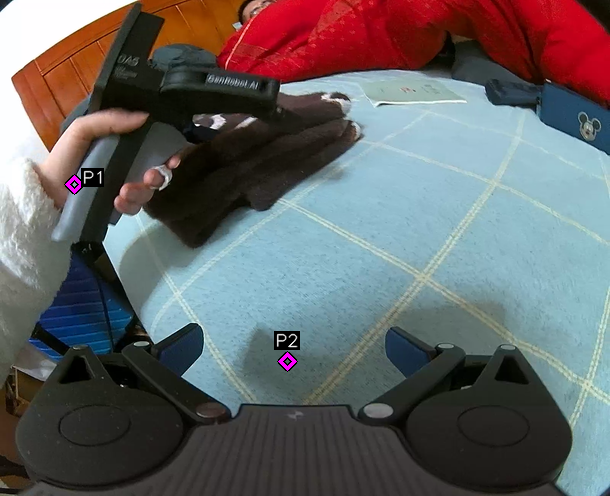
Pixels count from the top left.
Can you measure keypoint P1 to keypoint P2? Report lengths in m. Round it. 0.20
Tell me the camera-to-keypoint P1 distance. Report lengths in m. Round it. 0.16
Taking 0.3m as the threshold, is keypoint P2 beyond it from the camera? no
